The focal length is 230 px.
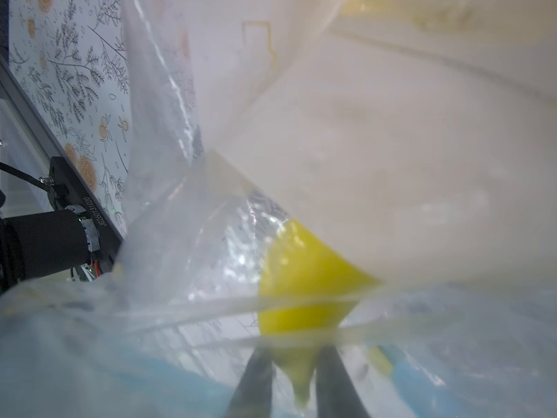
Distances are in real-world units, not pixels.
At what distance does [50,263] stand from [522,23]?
0.373 meters

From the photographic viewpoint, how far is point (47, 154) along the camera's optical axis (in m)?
0.320

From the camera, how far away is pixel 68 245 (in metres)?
0.256

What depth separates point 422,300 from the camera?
0.114m

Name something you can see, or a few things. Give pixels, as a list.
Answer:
- banana (300, 275)

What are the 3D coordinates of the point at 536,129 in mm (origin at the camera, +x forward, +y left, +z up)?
(76, -90, 26)

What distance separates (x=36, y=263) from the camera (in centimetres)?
24.0

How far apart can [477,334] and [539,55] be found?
108 mm

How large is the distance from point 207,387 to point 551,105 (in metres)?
0.265

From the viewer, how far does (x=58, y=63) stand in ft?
0.871

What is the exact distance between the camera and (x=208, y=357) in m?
0.090

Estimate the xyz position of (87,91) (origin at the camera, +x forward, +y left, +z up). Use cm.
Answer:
(24.5, 18.9, 10.9)

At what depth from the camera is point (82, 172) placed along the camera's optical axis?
282mm

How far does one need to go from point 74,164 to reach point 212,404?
0.948ft

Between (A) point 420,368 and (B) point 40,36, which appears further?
(B) point 40,36

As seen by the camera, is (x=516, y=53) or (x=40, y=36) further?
(x=40, y=36)

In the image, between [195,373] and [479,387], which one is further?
[479,387]

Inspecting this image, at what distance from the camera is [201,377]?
0.084 meters
